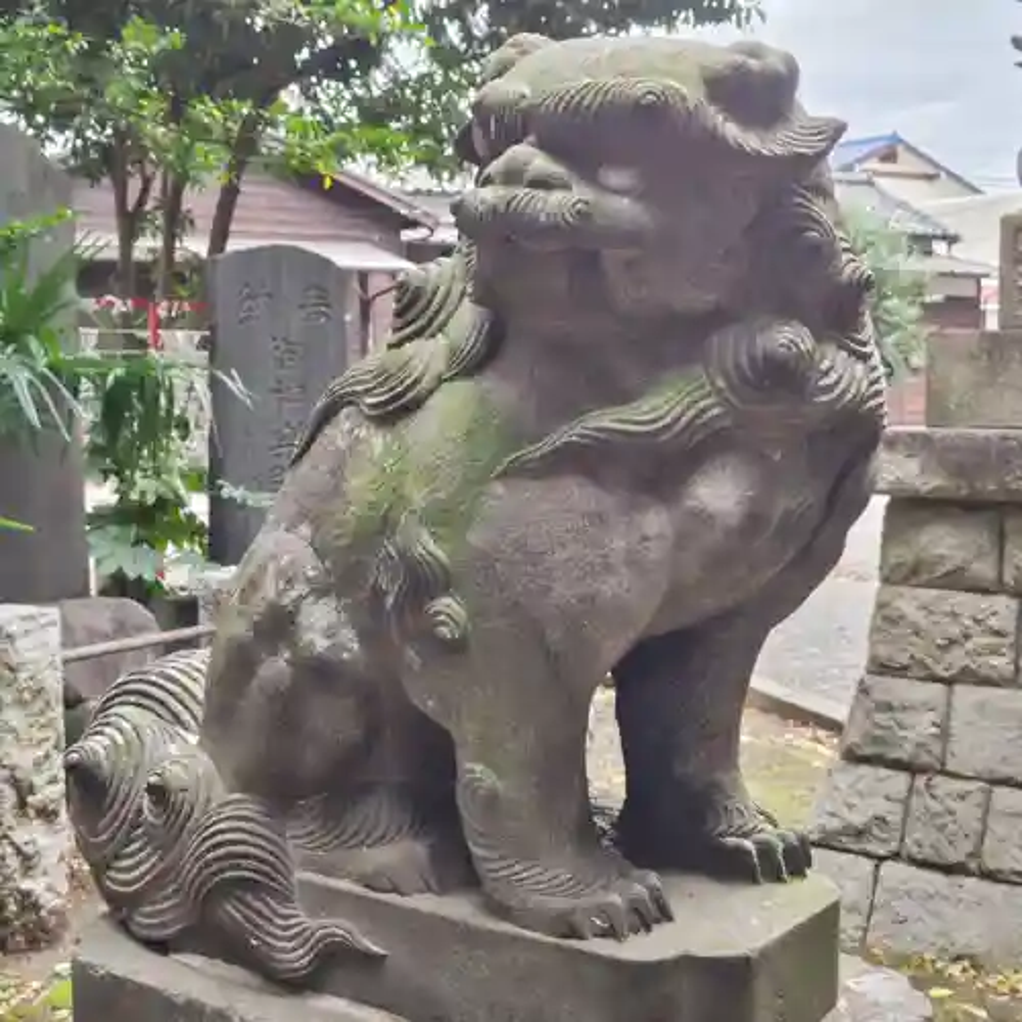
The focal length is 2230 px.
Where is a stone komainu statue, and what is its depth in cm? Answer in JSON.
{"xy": [526, 534], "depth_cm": 205.4}
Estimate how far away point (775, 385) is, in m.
2.025
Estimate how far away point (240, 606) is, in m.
2.221
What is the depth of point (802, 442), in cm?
207.5
